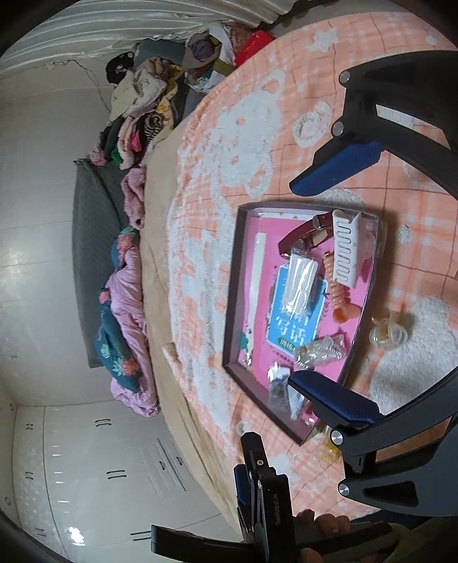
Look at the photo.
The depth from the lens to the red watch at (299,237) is 8.9 inches.
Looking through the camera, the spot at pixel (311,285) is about 9.5 inches away.
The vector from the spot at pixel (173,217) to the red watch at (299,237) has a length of 22.5 inches.
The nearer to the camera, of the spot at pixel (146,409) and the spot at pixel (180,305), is the spot at pixel (180,305).
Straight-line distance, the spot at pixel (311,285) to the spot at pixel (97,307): 84.0 inches.
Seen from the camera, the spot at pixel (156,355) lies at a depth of 48.9 inches.
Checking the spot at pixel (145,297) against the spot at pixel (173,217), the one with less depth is the spot at pixel (173,217).
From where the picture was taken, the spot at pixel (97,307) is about 71.7 inches away.
